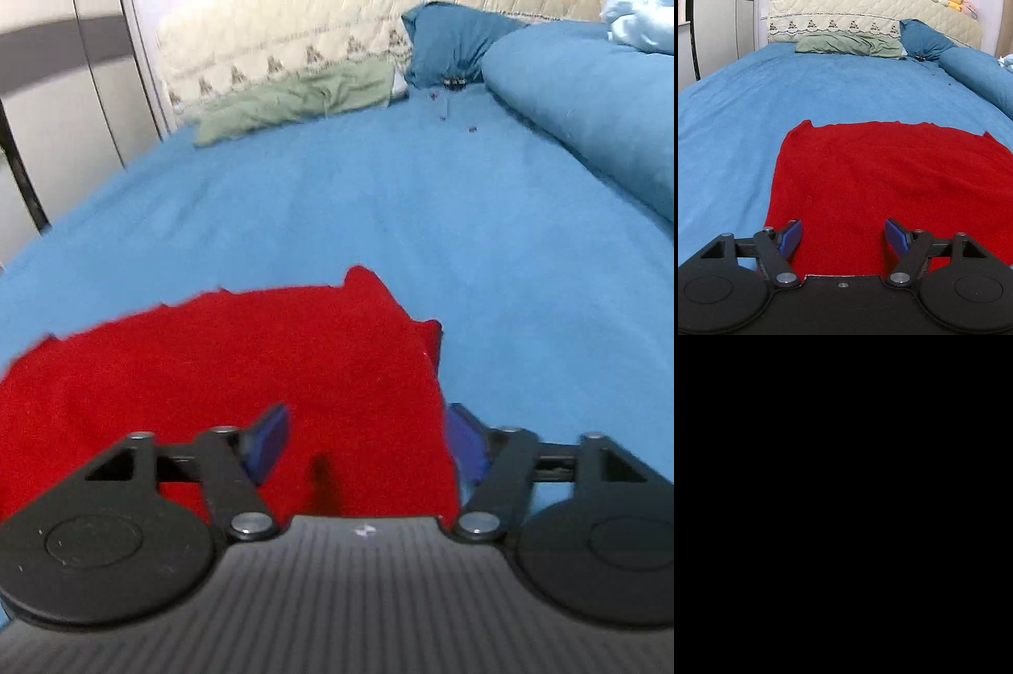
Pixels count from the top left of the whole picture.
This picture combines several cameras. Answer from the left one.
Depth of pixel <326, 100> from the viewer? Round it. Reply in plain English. From the viewpoint of this photo, pixel <326, 100> is 93 centimetres away.
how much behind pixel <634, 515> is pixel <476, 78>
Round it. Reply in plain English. Compared with pixel <634, 515>, pixel <476, 78> is farther from the lens by 91 centimetres.
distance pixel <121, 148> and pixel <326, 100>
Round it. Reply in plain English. The distance from pixel <121, 148> to pixel <326, 100> is 87 centimetres.
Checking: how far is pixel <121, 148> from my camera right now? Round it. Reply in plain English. The range from the camera to pixel <121, 148> is 122 centimetres.
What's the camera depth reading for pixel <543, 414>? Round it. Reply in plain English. The distance between the lens and pixel <543, 414> is 19 centimetres.
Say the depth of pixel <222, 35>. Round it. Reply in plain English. Along the camera's viewing axis, pixel <222, 35> is 111 centimetres out.
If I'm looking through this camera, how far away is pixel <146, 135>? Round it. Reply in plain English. The scene depth at pixel <146, 135> is 137 centimetres.
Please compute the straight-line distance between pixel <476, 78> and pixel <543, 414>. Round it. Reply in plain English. From pixel <476, 78> to pixel <543, 414> it is 120 centimetres.
